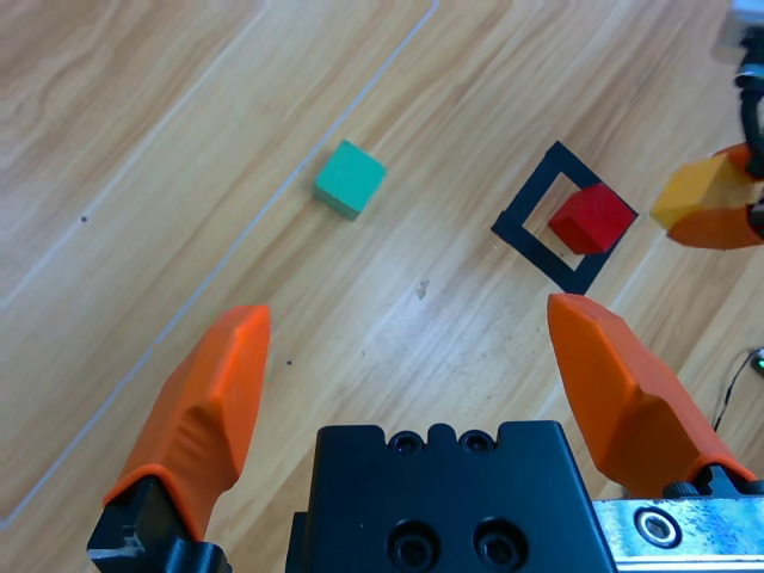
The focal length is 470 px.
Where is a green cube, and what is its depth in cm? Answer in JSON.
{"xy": [350, 179], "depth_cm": 34.0}
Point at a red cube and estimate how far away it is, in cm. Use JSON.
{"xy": [589, 220], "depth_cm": 37.1}
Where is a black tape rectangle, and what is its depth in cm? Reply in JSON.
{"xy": [522, 205], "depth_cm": 40.6}
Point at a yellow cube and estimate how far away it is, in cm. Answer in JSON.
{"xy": [704, 193], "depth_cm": 29.2}
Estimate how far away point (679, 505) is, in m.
0.071
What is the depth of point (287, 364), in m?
0.369
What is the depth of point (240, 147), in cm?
36.7
